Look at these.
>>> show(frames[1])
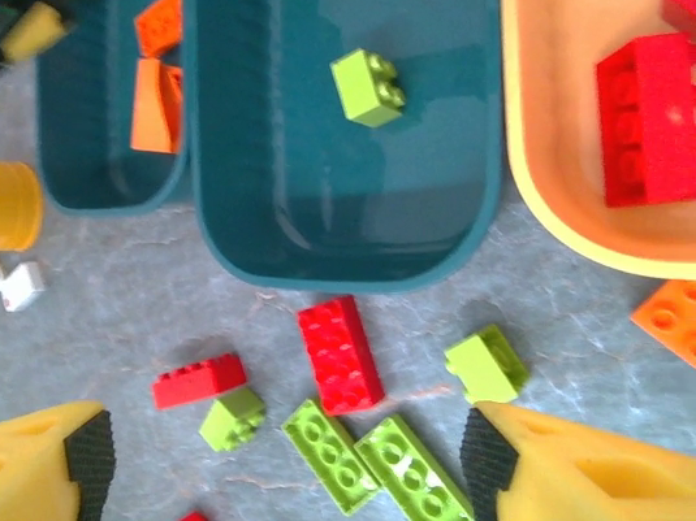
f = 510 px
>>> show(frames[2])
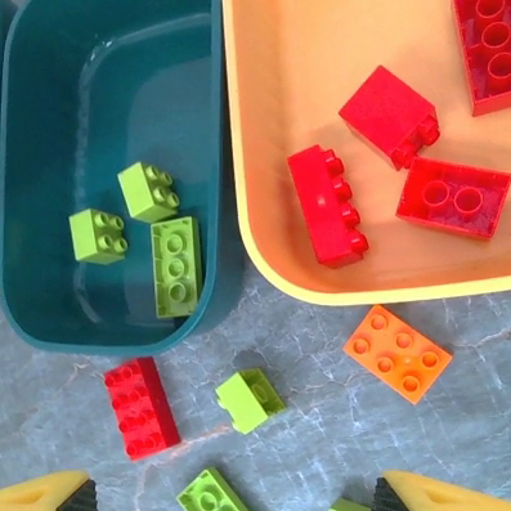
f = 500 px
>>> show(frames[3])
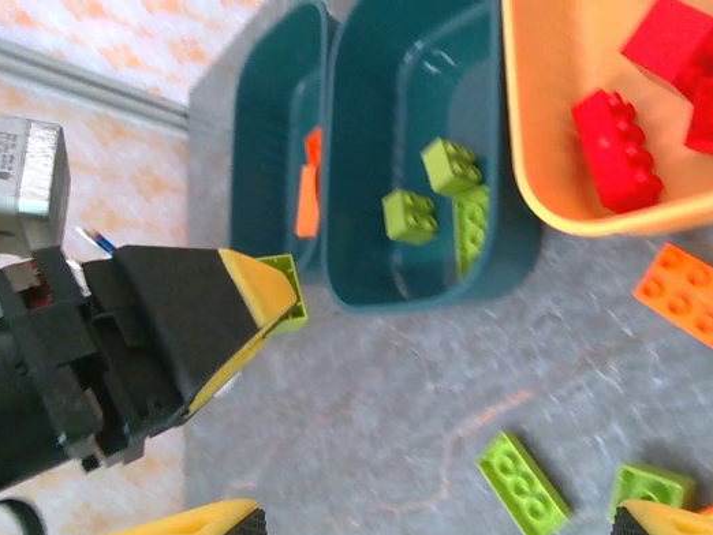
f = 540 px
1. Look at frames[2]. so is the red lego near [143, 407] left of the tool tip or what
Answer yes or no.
yes
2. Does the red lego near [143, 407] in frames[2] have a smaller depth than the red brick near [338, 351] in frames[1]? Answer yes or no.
no
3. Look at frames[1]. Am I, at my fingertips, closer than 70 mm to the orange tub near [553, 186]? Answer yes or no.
no
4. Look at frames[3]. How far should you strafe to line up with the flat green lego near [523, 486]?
right: 54 mm
